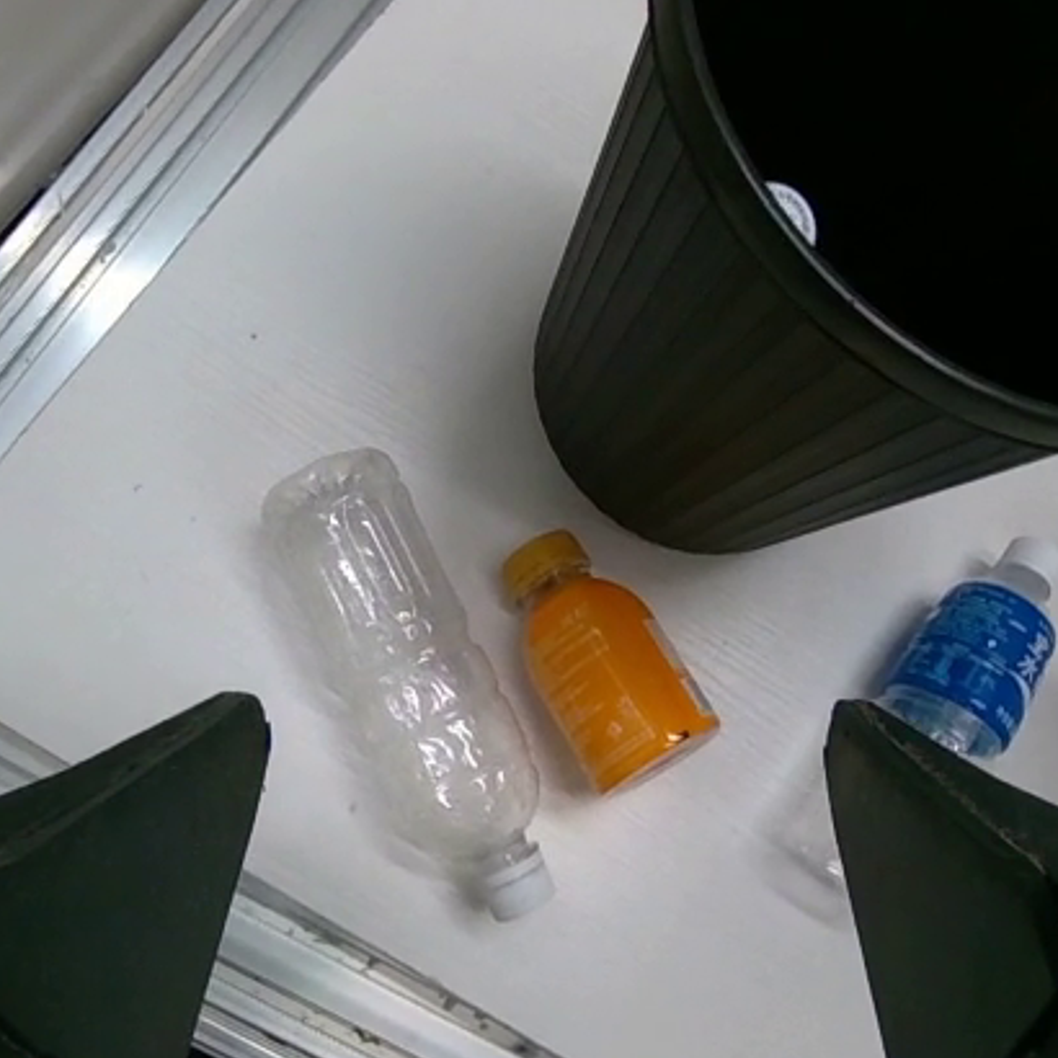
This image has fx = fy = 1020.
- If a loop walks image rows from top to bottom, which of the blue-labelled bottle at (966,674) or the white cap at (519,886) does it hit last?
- the white cap
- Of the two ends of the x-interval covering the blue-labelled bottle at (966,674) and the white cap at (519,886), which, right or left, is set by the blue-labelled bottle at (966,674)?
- right
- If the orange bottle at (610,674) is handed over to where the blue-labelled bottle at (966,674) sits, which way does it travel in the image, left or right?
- right
